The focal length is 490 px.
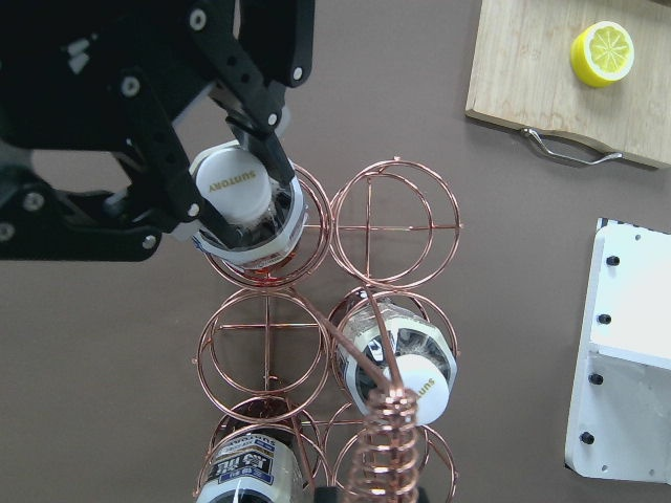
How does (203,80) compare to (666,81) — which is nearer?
(203,80)

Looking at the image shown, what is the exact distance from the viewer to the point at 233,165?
23.3 cm

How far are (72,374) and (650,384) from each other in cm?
54.9

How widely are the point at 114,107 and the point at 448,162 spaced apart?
377mm

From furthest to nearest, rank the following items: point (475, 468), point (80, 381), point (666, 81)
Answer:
point (666, 81) → point (475, 468) → point (80, 381)

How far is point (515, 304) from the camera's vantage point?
484 millimetres

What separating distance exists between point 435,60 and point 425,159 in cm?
9.8

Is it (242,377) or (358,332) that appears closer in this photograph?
(358,332)

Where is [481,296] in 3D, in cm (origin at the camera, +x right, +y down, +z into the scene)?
(14.2, 4.1, 47.7)

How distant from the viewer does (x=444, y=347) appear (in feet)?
0.920

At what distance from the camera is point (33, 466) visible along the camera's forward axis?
0.393 meters

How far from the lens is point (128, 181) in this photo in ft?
1.355

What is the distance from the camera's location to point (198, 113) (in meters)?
0.424

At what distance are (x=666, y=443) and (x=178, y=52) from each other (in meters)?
0.591

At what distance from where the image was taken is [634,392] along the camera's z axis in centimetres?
49.5

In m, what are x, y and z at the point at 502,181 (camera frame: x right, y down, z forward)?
(0.165, -0.072, 0.484)

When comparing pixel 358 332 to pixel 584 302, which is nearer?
pixel 358 332

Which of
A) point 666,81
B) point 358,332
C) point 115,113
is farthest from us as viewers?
point 666,81

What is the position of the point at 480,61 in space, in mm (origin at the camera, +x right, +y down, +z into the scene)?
(138, -185, 467)

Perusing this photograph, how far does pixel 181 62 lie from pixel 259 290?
0.877ft

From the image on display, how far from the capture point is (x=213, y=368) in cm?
42.4

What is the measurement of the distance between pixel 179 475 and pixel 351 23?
433mm

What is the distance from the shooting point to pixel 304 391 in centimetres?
43.8
